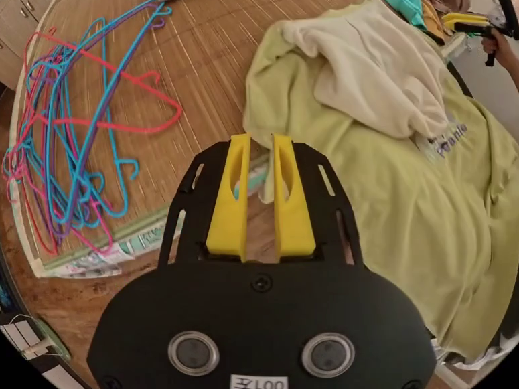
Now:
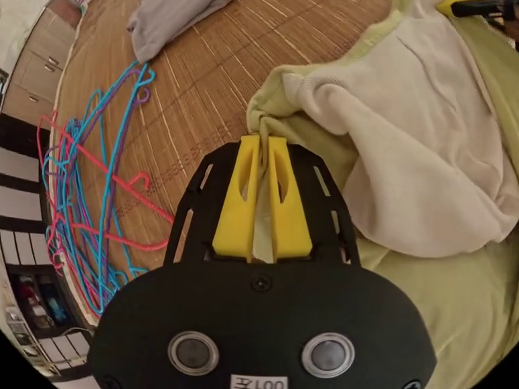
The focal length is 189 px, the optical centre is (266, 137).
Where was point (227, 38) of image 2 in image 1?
out of view
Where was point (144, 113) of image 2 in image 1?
[157, 35]
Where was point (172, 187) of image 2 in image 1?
[181, 83]
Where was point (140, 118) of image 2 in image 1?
[153, 38]
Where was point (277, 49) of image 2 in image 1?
[274, 13]
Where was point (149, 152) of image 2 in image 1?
[159, 61]
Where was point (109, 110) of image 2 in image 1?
[113, 34]
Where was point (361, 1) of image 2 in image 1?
[331, 0]
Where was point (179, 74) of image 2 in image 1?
[196, 13]
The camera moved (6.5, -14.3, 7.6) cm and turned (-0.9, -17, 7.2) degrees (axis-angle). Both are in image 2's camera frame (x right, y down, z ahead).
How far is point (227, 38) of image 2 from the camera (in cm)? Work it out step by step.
In image 1: out of view, so can't triangulate
Depth: about 27.0 cm
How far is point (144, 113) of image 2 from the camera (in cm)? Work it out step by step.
In image 1: (157, 35)
Lens distortion: too large to triangulate
Depth: about 27.6 cm
